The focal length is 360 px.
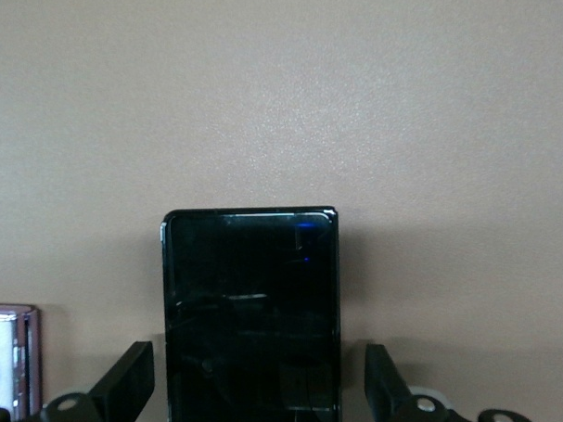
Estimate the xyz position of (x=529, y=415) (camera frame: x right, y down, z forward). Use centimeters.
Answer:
(10.1, 8.4, 14.5)

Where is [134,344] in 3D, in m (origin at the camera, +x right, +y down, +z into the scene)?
(-0.059, 0.054, 0.143)

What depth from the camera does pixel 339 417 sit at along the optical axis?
137 mm

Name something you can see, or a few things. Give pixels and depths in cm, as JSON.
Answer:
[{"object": "long black slab phone", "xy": [250, 304], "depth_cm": 13.5}]

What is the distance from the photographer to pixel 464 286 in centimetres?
14.5

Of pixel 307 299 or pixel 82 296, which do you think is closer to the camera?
pixel 307 299

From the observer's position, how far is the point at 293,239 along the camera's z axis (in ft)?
0.437

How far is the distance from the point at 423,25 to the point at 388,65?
20mm

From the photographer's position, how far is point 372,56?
0.143 metres

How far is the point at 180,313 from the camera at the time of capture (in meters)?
0.136

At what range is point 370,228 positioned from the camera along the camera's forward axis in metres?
0.146

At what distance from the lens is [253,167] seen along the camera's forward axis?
0.488 feet

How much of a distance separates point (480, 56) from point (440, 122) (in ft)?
0.098

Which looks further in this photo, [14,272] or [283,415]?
[14,272]

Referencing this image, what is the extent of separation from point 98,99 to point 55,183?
4.1 cm

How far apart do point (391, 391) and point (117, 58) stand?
0.164 metres

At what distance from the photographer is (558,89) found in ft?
0.454
